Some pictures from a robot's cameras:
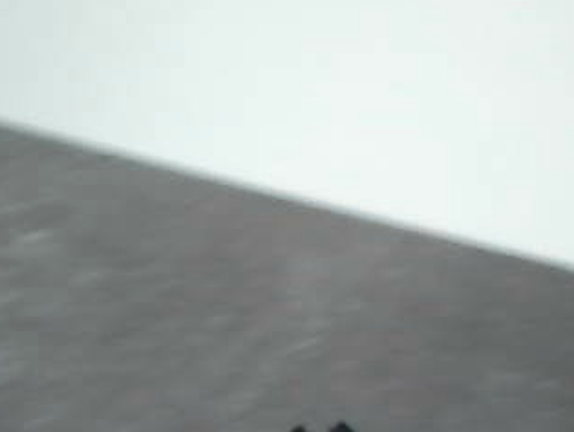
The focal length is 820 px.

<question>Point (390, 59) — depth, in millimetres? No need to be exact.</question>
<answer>728</answer>
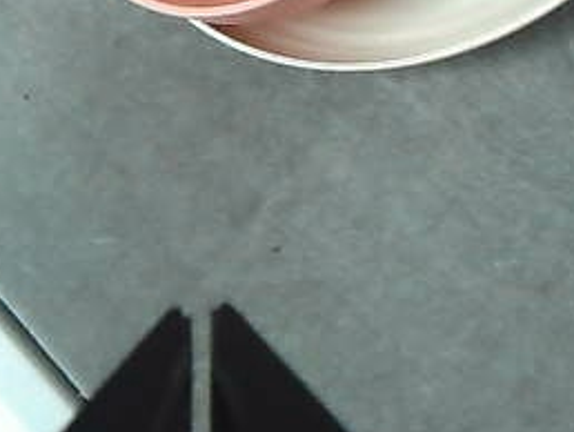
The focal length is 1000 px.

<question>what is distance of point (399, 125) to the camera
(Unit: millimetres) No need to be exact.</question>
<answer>320</answer>
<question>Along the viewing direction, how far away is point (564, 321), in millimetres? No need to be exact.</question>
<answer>294</answer>
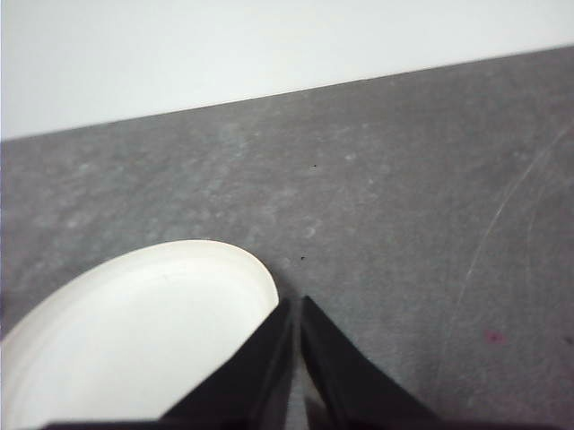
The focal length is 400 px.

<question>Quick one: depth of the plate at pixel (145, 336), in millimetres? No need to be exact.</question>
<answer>297</answer>
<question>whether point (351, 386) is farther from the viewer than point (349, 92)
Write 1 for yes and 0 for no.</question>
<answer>0</answer>
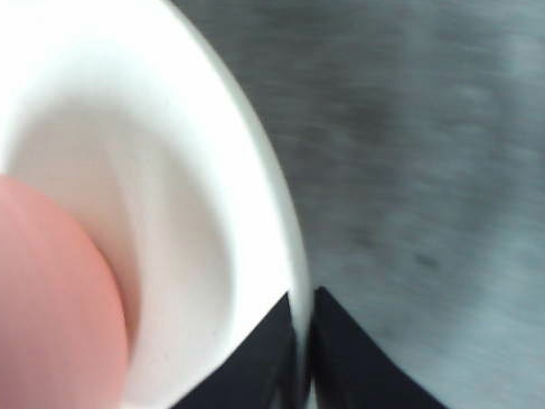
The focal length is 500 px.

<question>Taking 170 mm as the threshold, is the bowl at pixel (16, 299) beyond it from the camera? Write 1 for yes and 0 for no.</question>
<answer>0</answer>
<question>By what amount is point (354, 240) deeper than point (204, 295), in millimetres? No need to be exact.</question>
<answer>50</answer>
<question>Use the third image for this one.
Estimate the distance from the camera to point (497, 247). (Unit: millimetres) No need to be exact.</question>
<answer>295</answer>
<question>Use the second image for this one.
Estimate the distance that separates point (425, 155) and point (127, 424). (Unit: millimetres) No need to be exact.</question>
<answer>232</answer>
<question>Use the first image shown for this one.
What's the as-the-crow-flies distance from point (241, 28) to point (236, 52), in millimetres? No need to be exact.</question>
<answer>23</answer>
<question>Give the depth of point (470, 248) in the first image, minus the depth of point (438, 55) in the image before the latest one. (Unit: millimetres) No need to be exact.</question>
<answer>102</answer>
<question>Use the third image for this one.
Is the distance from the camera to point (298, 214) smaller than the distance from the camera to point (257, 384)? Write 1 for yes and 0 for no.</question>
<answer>0</answer>
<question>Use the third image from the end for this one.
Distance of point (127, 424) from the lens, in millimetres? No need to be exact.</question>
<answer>94</answer>
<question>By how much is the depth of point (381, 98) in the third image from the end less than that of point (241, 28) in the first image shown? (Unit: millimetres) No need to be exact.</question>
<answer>451</answer>
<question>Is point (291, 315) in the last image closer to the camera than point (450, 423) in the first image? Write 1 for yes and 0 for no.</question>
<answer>1</answer>
